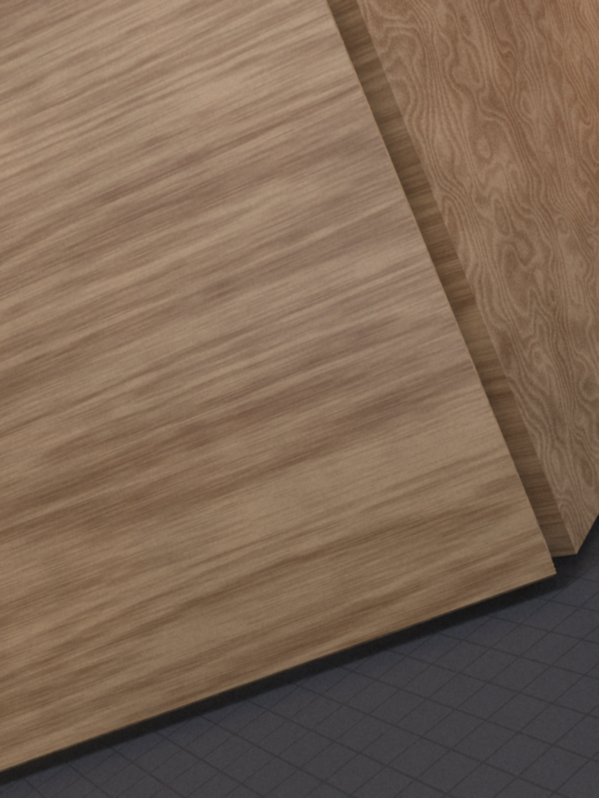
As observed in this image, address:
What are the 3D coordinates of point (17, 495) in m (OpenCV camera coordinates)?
(-0.065, 0.022, 0.279)

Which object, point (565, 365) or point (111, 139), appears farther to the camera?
point (565, 365)

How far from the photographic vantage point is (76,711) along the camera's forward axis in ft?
0.965

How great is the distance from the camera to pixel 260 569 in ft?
0.919

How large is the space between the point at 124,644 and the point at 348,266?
10.6 cm

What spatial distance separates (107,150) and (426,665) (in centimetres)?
13.3

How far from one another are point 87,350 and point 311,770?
0.337 feet

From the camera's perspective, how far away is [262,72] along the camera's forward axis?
0.813 feet

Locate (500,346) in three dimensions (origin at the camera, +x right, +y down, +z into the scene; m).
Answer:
(0.046, -0.012, 0.276)

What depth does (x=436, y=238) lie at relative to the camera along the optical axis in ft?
0.882

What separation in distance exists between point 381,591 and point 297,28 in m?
0.127

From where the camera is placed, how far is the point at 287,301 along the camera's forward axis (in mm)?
261

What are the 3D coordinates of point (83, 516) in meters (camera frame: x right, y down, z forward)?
(-0.050, 0.027, 0.279)

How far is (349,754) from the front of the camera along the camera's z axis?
24.9 cm

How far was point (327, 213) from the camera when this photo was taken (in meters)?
0.255

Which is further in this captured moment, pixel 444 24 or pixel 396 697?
pixel 444 24

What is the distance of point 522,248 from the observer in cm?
29.7

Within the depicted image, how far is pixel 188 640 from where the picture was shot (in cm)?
28.7

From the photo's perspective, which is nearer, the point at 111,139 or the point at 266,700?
the point at 111,139

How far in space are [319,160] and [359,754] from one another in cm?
12.4

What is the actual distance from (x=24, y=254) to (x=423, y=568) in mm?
114
